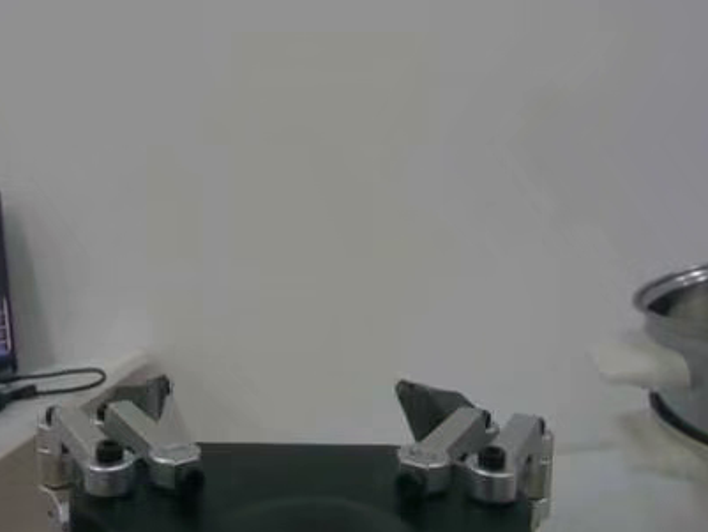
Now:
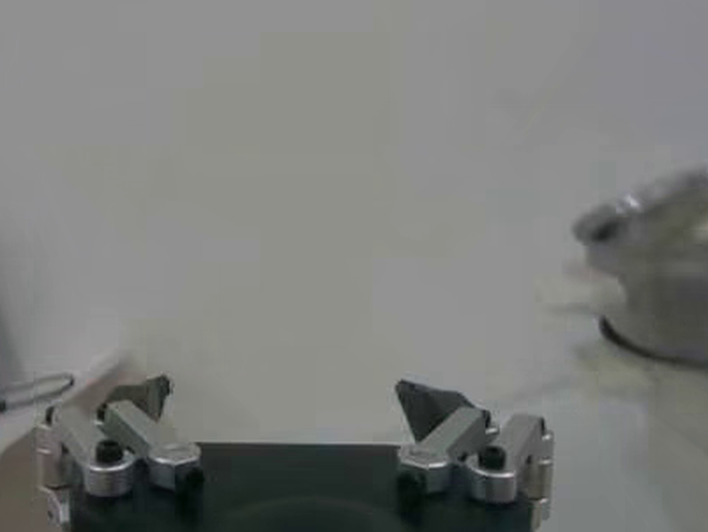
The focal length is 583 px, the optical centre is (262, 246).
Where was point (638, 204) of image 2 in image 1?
[705, 278]
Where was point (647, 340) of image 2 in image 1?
[703, 422]
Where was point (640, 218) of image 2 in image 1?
[704, 290]
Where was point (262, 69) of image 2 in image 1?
[323, 90]
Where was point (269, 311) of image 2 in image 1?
[301, 331]
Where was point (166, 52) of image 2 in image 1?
[231, 62]
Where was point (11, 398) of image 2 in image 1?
[40, 385]
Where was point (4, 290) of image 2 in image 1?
[43, 276]
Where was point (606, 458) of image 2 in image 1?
[635, 530]
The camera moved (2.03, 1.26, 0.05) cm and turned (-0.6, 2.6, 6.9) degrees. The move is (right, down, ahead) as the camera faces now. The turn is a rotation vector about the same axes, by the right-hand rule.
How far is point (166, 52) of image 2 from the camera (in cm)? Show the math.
In image 1: (231, 62)
Lens distortion: small
Corrected for the turn = (231, 62) rotated by (0.6, -2.6, -6.9) degrees = (182, 61)
Disparity in x = 182 - 166 = 16 px
Pixels from centre = 182 - 262 = -80 px
Depth = (focal length × move right - pixels from centre × move ahead) / disparity = (583 × 2.03 - (-80) × 0.05) / 16 = (1183.49 - (-4)) / 16 = 1187.49 / 16 = 74.2 cm
